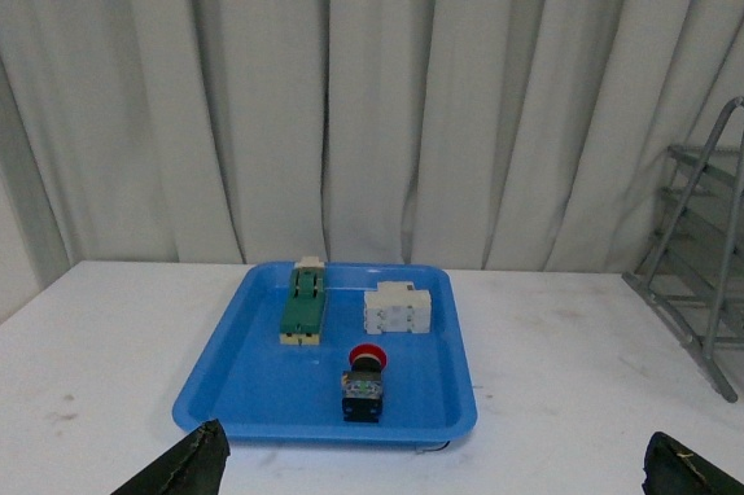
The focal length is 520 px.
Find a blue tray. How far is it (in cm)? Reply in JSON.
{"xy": [253, 376], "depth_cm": 53.8}
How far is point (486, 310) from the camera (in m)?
0.662
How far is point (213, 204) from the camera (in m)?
0.706
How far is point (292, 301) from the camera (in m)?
0.610
